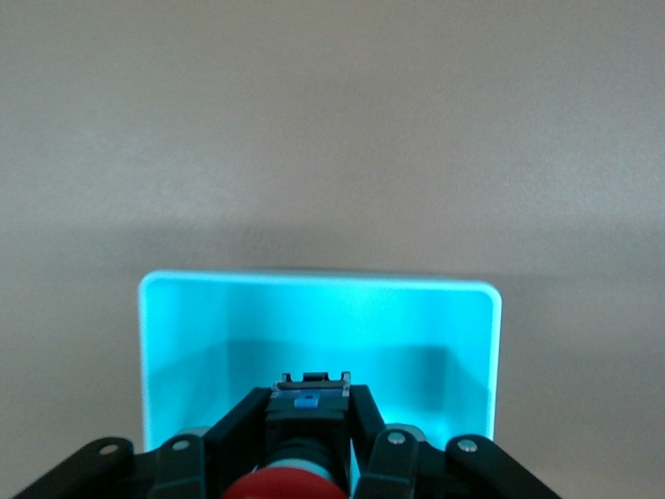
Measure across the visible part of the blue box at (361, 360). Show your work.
Actual size ≈ 14.1 cm
Endpoints: (142, 360), (497, 360)
Size in the image = 497 − 142 = 355 px
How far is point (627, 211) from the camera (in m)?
0.20
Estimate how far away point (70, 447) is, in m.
0.25
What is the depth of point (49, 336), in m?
0.25
